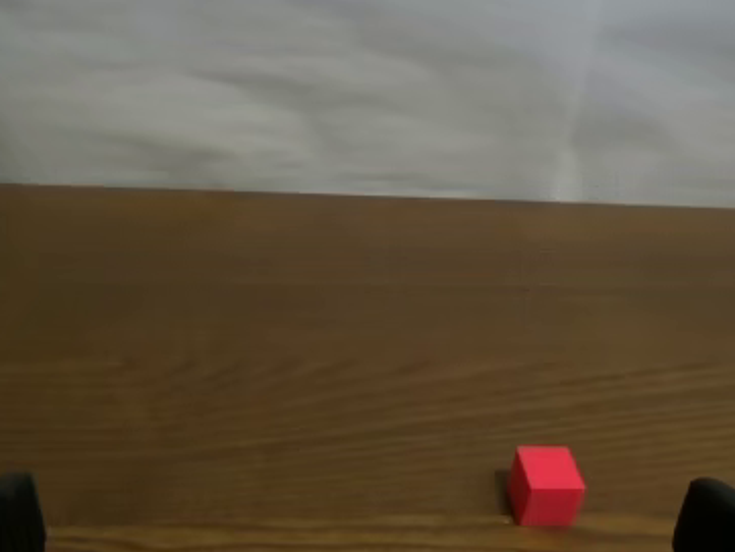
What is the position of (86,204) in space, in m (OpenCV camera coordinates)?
(-0.253, -0.064, 0.586)

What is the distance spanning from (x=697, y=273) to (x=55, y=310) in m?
0.505

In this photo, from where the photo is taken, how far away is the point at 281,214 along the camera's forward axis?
597 mm

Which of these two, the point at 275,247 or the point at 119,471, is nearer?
the point at 119,471

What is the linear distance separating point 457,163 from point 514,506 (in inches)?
15.40

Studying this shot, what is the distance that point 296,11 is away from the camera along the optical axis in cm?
55.8

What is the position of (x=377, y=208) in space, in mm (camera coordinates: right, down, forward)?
(9, -64, 627)

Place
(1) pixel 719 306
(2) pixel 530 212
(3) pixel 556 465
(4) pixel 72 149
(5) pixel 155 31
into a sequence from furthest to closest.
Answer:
(2) pixel 530 212
(4) pixel 72 149
(5) pixel 155 31
(1) pixel 719 306
(3) pixel 556 465

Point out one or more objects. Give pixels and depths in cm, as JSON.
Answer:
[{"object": "red cube", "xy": [546, 487], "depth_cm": 30.8}, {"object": "pale backdrop", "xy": [322, 29], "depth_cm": 56.9}]

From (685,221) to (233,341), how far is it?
0.475 metres

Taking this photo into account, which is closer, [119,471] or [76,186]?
[119,471]

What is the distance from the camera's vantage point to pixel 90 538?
0.290m

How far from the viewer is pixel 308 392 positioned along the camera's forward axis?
39.0 centimetres

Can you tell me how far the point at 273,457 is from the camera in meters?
0.341

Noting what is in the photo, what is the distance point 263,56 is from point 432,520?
0.422 m

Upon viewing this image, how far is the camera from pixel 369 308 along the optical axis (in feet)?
1.552

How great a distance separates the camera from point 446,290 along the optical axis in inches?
19.90

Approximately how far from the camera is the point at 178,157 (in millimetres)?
617
